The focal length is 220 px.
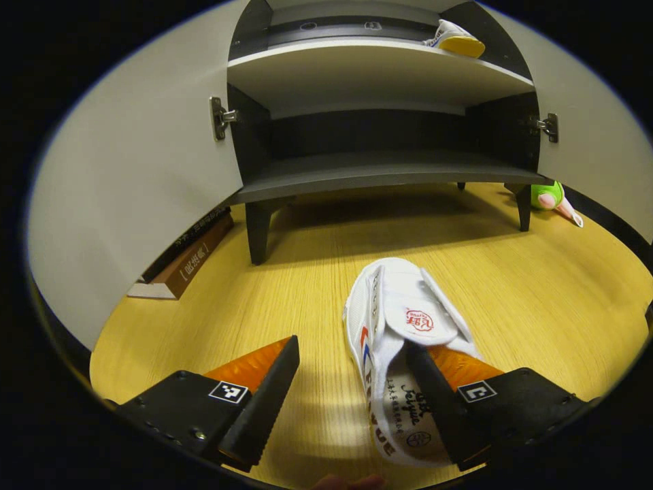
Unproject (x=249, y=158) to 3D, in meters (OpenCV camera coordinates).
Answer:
(-0.115, -0.140, 0.280)

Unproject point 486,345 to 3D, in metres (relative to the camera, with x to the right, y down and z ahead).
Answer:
(0.141, 0.105, 0.137)

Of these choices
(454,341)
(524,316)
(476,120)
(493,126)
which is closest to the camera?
(454,341)

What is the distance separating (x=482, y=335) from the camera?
148 mm

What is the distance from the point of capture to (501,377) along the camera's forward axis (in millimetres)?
56

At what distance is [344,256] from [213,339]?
20.8 cm

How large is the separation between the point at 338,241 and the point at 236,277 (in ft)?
0.539

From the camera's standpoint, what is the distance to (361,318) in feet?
0.544

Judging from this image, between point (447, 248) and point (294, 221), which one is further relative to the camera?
point (294, 221)

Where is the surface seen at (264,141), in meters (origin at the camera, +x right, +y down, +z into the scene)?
(-0.122, -0.216, 0.350)

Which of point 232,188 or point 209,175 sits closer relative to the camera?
point 209,175

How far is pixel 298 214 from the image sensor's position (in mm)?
444

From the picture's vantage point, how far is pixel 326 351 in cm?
17.6

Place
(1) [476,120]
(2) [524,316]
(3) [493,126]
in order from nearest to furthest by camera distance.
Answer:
(2) [524,316], (3) [493,126], (1) [476,120]

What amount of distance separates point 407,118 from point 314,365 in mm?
512

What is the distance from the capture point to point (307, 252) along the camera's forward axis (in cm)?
32.1

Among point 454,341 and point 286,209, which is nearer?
point 454,341

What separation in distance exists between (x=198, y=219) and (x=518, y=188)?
1.384 ft

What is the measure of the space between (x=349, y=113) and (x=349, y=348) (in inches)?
18.36

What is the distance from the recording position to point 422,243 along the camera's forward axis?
29.0 cm

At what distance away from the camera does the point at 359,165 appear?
0.882ft

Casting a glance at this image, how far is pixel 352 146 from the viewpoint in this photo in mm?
424

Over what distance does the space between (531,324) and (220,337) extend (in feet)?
1.108
